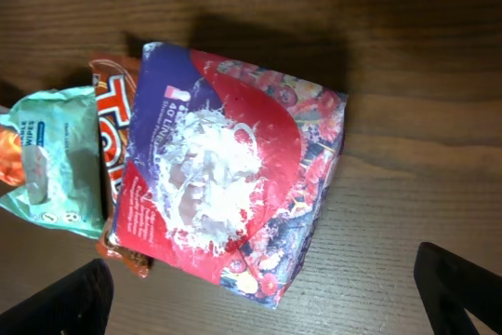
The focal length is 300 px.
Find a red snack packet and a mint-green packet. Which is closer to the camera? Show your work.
Red snack packet: at (114, 69), depth ~ 19.5 cm
Mint-green packet: at (57, 201), depth ~ 22.9 cm
Depths: 19.5 < 22.9
Closer: red snack packet
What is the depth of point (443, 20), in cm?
16.8
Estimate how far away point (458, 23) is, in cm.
16.6
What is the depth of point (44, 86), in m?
0.257
